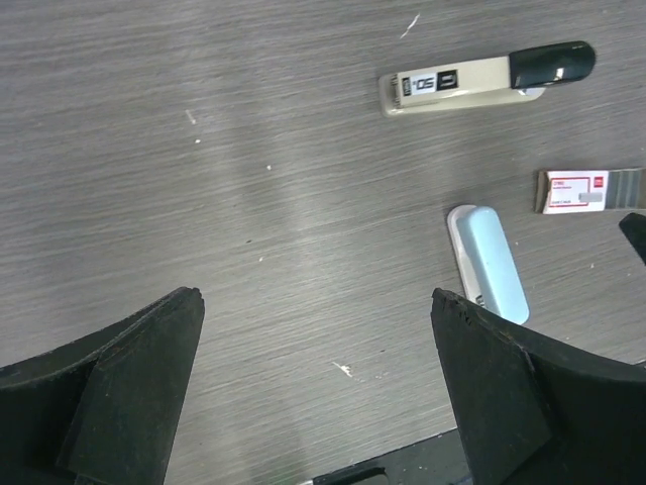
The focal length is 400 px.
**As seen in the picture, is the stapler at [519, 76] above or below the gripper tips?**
Above.

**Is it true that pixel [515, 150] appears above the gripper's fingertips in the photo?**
Yes.

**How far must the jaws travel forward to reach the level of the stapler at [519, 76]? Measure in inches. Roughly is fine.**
7 in.

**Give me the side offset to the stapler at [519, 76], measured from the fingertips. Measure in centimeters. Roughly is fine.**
15 cm to the right.

